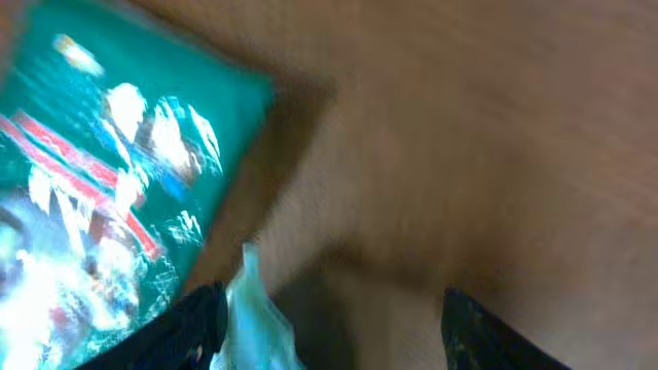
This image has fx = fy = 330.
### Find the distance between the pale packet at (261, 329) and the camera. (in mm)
about 97 mm

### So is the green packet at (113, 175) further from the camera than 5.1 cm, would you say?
yes

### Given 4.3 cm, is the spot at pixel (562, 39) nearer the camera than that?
no

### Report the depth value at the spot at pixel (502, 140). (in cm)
about 9.7 cm

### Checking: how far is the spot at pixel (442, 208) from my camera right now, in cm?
about 10.3 cm

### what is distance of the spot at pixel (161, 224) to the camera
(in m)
about 0.118 m

